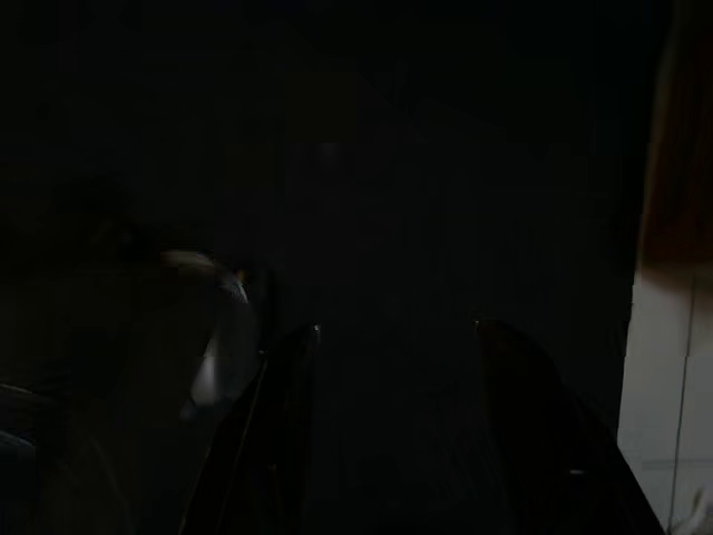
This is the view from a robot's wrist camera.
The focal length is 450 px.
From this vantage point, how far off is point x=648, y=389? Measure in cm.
about 68.5 cm
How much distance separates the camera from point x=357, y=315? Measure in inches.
about 24.3 in
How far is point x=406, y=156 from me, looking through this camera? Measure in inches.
about 23.9 in
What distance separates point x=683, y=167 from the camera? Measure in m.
about 0.622 m
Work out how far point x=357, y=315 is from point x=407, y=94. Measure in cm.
about 30.5 cm
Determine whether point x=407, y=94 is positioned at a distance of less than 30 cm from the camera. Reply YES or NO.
NO
